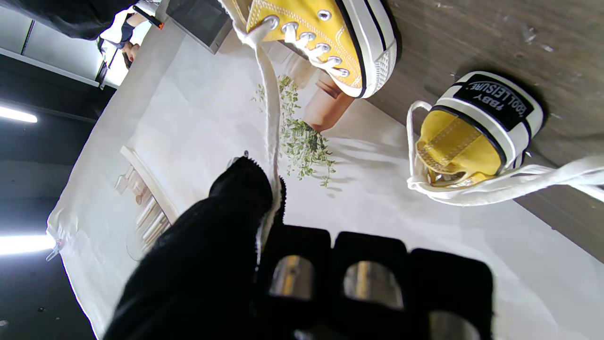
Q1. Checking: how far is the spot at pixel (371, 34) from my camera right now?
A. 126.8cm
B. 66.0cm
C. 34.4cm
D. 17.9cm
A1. D.

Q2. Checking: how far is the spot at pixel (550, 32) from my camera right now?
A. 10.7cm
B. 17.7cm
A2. A.

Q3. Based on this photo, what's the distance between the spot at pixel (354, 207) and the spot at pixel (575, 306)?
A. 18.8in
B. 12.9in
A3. B.

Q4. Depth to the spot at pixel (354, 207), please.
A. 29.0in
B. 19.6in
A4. B.

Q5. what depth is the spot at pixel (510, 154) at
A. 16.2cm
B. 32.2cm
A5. A.

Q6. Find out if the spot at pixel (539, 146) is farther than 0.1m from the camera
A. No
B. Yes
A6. B.

